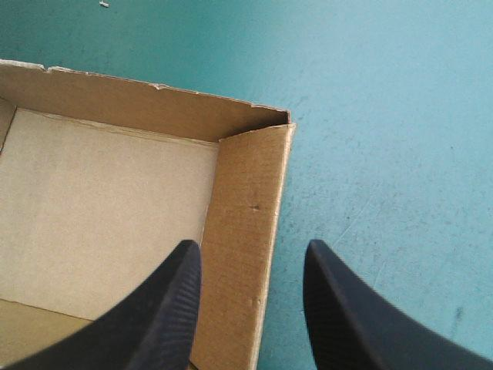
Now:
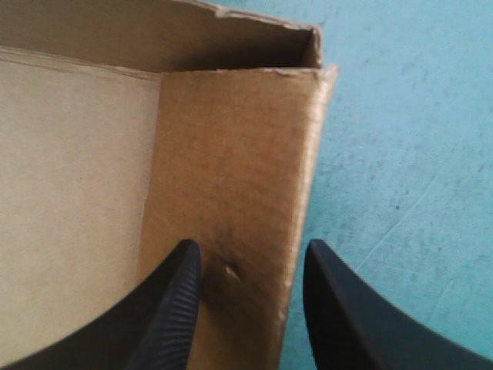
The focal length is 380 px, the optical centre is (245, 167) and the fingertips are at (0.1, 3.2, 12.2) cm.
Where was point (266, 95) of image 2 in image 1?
[267, 138]
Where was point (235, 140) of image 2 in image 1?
[251, 166]
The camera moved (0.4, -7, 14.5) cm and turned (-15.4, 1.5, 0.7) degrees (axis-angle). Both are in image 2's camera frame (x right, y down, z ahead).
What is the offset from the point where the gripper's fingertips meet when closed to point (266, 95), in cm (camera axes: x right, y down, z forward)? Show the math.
Match in image 1: (267, 138)
Lens distortion: small
Without the rotation = (267, 138) rotated by (15.4, -1.5, -0.7) degrees = (257, 30)
Shift in y = 30 - 95 = -65 px
Pixels from centre = 30 - 167 = -137 px
Depth = (focal length · move down - pixels from centre · move ahead) / shift = (380 · (-7) - (-137) · 14.5) / (-65) = (-2660 - (-1986.5)) / (-65) = -673.5 / (-65) = 10.4 cm
Right of the camera = (x - centre x) · depth / focal length = (266 - 245) · 10.4 / 380 = 0.6 cm
Down from the camera = (y - centre y) · depth / focal length = (95 - 167) · 10.4 / 380 = -2.0 cm
From the fingertips = (right, down, depth) - fingertips = (0.6, -2.0, 10.4) - (0.1, 3.2, 12.2) = (0.5, -5.2, -1.8) cm
Between the fingers? no
